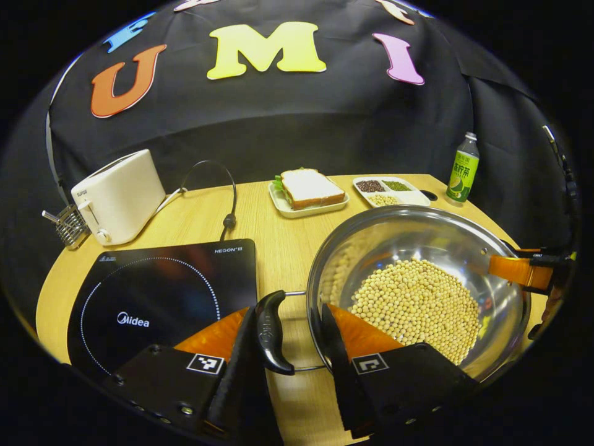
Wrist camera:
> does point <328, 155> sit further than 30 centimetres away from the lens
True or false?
True.
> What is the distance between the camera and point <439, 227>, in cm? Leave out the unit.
21.4
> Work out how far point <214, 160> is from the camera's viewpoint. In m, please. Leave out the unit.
0.506
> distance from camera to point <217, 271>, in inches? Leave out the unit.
7.2
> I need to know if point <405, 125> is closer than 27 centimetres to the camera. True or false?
False.
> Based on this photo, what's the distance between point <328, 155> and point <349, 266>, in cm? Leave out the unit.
44.3
